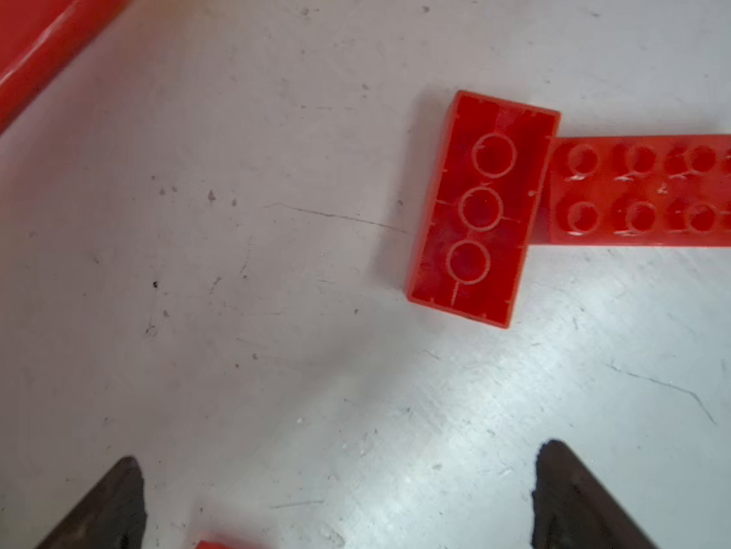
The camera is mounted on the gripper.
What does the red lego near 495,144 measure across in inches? Approximately 1.3 inches
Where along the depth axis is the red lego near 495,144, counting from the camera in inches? Approximately 5.4 inches
